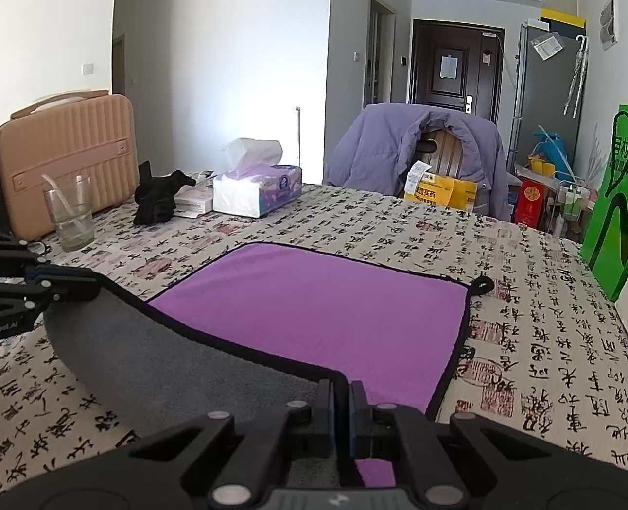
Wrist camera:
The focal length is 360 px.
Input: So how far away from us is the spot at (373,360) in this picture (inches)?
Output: Looks like 10.4 inches.
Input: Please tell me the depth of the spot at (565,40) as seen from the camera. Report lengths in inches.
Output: That's 76.6 inches.
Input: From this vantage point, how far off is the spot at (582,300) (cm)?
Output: About 35.1 centimetres from the camera.
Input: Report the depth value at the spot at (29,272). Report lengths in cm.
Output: Approximately 19.8 centimetres.
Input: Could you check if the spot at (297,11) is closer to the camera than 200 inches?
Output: Yes.
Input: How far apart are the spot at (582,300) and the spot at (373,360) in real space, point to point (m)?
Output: That's roughly 0.296 metres.
